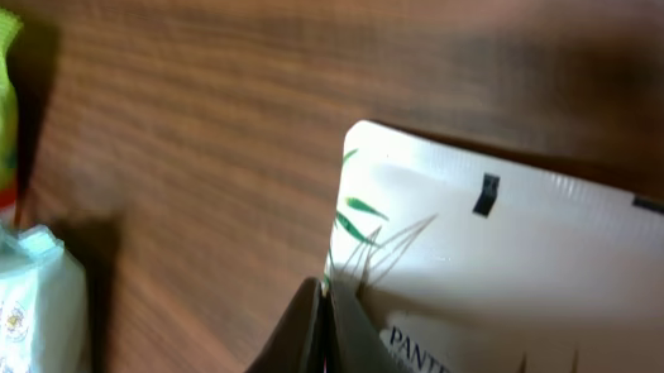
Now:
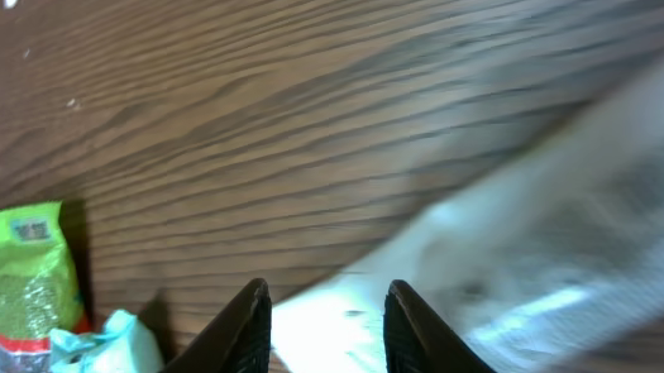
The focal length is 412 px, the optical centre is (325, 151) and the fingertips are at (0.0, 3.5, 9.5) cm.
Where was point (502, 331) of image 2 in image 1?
out of view
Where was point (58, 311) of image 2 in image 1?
out of view
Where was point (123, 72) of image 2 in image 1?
out of view
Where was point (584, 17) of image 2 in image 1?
out of view
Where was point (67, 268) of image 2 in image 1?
[3, 121]
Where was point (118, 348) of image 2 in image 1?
[21, 281]
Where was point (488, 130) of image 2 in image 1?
out of view
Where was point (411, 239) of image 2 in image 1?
out of view
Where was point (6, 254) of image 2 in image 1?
out of view
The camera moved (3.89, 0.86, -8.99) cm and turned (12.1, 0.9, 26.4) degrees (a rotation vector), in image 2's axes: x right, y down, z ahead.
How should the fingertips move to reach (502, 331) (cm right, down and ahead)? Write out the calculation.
Match in image 1: out of view, so can't triangulate
Depth ≈ 15.4 cm
Right of the camera = (x − centre x) × depth / focal length = (502 − 325) × 15.4 / 412 = 6.6 cm
Down from the camera = (y − centre y) × depth / focal length = (331 − 151) × 15.4 / 412 = 6.7 cm
Offset = (right, down, depth) − fingertips = (6.6, 6.7, 15.4) − (0.0, 3.5, 9.5) = (6.6, 3.2, 5.9) cm
Between the fingers? no
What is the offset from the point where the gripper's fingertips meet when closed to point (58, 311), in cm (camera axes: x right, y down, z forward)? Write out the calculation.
Match in image 1: out of view, so can't triangulate
Depth ≈ 24.1 cm
Right of the camera ≈ -15.8 cm
Down from the camera ≈ 9.5 cm
Offset = (right, down, depth) − fingertips = (-15.8, 9.5, 24.1) − (0.0, 3.5, 9.5) = (-15.8, 6.0, 14.6) cm
Between the fingers? no
